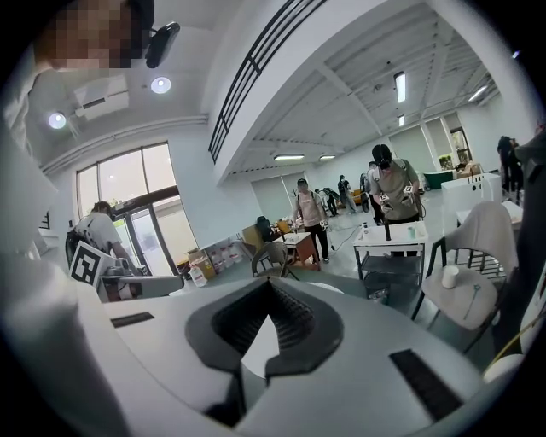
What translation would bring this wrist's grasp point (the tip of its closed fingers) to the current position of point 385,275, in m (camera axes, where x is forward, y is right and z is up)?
(1.047, 1.365, -0.668)

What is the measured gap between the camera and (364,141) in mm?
4074

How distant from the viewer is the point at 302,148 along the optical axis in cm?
398.0

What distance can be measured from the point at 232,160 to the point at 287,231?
9.084 feet

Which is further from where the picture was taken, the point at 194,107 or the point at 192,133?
the point at 192,133

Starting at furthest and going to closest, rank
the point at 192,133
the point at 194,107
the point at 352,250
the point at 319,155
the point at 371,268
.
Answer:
the point at 319,155 → the point at 192,133 → the point at 194,107 → the point at 352,250 → the point at 371,268

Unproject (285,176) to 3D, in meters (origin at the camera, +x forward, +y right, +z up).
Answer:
(5.609, 0.635, 1.727)

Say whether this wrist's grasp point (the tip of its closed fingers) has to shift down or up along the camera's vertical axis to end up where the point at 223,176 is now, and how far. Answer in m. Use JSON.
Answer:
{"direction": "up", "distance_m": 1.148}

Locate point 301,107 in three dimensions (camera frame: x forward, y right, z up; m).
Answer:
(1.965, 0.567, 1.993)

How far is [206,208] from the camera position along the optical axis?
3868 millimetres

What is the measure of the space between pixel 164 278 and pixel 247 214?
4.43 meters

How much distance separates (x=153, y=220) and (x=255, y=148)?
12.183 ft

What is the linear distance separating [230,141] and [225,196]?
6.989ft

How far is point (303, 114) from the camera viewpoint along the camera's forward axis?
2203mm

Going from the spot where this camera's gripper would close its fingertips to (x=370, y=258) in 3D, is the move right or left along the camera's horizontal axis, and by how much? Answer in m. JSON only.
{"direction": "right", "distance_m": 1.224}

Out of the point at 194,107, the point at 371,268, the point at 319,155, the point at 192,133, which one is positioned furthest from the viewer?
the point at 319,155

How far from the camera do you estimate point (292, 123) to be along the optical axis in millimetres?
2434

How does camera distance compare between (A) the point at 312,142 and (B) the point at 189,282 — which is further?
(A) the point at 312,142

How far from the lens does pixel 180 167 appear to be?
3.53 m

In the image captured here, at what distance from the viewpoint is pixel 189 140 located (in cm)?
369.4

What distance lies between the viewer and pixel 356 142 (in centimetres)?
423.2

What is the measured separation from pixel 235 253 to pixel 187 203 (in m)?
2.16

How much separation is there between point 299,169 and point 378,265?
217.26 inches

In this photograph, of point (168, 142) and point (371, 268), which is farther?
point (168, 142)

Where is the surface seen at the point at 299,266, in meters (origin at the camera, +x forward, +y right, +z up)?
(2.123, 0.499, -0.904)

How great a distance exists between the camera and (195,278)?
2.59 metres

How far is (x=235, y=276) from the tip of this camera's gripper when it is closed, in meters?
3.09
